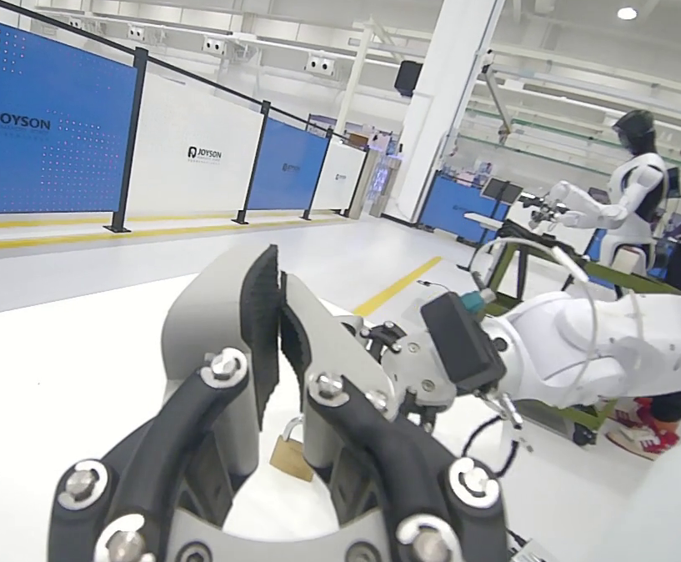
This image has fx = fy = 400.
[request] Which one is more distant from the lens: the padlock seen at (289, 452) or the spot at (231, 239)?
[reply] The more distant is the spot at (231, 239).
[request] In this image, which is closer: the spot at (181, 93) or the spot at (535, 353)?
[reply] The spot at (535, 353) is nearer the lens.
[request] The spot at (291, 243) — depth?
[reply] 3.74 meters from the camera.
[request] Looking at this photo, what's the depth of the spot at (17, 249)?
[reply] It's roughly 1.81 meters from the lens.
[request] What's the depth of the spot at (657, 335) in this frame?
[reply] 0.40 meters.
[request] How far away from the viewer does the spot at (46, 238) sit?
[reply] 2.03 meters, roughly.
